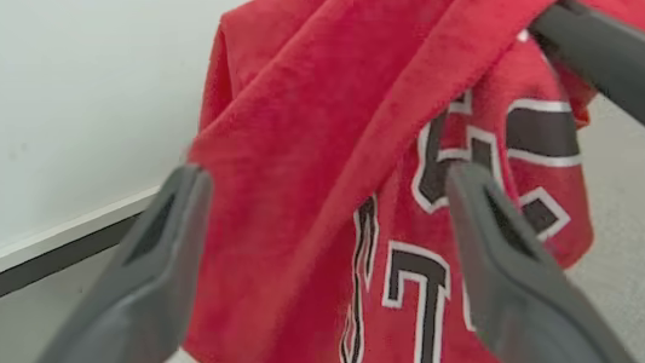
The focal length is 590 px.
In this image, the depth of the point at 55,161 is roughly 28.0 inches.
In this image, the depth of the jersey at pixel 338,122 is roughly 7.1 inches.
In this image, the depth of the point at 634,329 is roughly 16.5 inches.
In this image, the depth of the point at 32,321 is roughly 29.4 inches.
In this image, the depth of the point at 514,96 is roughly 6.2 inches.
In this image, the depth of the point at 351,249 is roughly 7.9 inches.
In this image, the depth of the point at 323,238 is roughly 7.5 inches.
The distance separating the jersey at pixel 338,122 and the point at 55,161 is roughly 24.7 inches.
